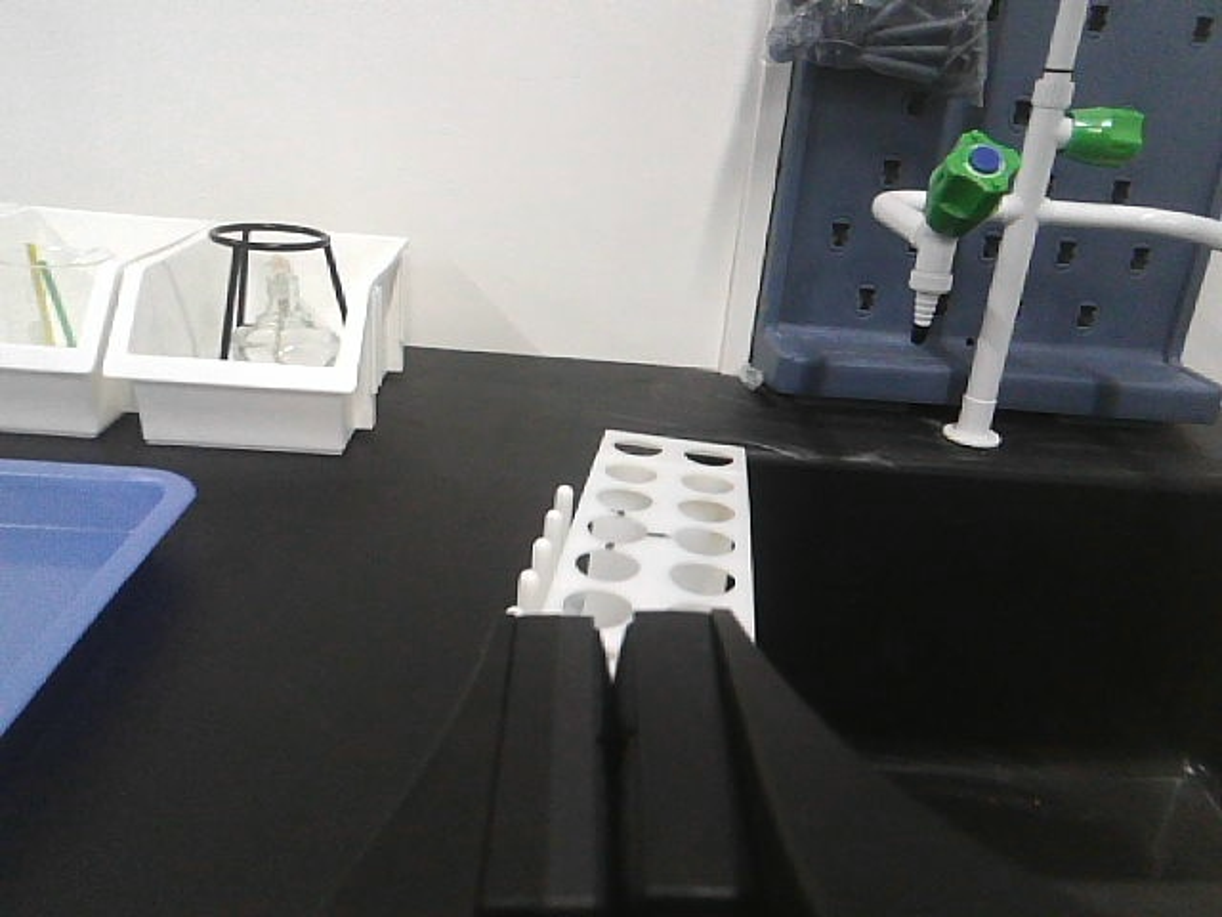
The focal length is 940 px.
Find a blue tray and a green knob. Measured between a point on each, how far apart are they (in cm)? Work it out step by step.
Blue tray: at (79, 524), depth ≈ 50.9 cm
Green knob: at (974, 176), depth ≈ 50.8 cm
Difference across the image ≈ 51.3 cm
Depth difference = 50.9 - 50.8 = 0.1 cm
Total distance = √(difference across the image² + depth difference²) = √(51.3² + 0.1²) = 51.3 cm
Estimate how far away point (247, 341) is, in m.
0.67
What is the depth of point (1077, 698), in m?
0.79
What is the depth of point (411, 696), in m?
0.41
